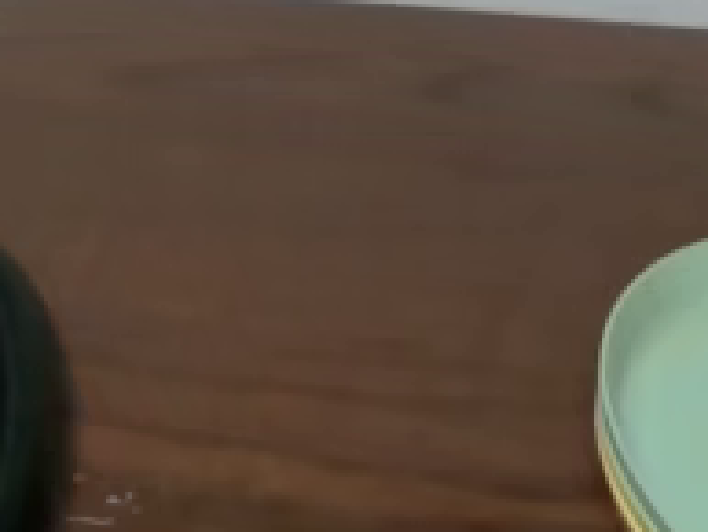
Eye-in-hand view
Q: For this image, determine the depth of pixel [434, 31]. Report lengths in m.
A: Maybe 0.593 m.
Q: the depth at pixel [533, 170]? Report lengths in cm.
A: Roughly 49.1 cm from the viewpoint.
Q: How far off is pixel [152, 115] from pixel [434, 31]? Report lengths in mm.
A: My estimate is 162 mm.
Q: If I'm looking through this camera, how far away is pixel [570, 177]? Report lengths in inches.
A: 19.2 in.
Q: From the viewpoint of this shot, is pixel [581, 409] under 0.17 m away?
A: Nope
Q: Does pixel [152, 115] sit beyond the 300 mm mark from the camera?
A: Yep
